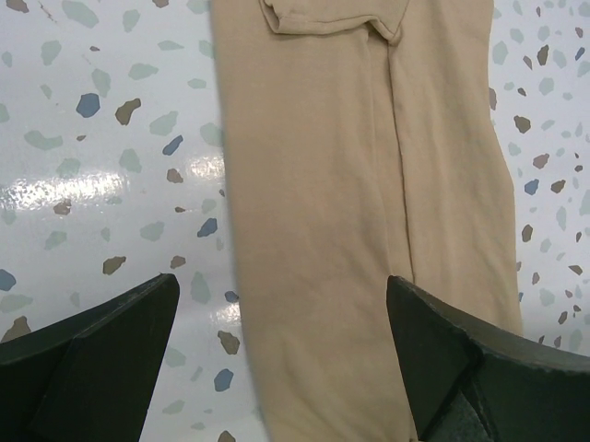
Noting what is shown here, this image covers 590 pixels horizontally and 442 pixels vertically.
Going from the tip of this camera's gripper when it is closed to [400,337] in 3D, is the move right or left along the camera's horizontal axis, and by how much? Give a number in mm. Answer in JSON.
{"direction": "right", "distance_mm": 44}

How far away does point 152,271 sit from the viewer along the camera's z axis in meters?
0.228

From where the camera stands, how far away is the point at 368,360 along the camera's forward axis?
0.270m

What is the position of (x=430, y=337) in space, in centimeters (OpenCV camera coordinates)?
(3.6, 3.2, 10.0)

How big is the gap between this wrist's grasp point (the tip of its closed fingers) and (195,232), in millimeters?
108

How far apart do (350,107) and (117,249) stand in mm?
186

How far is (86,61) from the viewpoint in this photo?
0.216m

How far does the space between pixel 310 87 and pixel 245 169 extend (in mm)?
76

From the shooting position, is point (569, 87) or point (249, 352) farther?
point (569, 87)

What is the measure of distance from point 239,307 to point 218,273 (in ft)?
0.091

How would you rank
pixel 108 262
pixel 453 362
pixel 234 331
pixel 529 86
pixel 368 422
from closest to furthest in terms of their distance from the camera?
1. pixel 453 362
2. pixel 108 262
3. pixel 234 331
4. pixel 368 422
5. pixel 529 86

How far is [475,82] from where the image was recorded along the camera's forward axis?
0.293 meters

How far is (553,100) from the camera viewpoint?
326 mm

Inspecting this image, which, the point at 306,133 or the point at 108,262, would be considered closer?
the point at 108,262

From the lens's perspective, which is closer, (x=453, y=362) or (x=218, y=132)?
(x=453, y=362)

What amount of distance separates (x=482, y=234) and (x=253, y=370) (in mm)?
212

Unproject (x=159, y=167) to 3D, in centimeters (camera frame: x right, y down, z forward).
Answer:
(-9.1, -3.6, 22.9)

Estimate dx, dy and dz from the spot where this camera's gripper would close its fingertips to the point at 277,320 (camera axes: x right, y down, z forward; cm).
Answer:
(-0.8, 4.3, 10.3)

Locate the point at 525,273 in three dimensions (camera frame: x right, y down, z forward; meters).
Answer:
(0.201, 0.044, 0.318)

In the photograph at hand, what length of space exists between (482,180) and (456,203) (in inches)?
1.23

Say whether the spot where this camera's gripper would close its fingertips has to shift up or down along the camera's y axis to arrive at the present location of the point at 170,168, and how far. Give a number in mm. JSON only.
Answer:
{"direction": "up", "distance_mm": 60}

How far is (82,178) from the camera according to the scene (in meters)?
0.216

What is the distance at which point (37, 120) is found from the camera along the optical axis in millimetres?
209

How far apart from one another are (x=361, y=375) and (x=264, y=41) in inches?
9.89

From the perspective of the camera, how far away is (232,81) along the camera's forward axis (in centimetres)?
24.1

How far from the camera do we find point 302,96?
25.4 centimetres

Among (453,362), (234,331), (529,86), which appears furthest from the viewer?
(529,86)
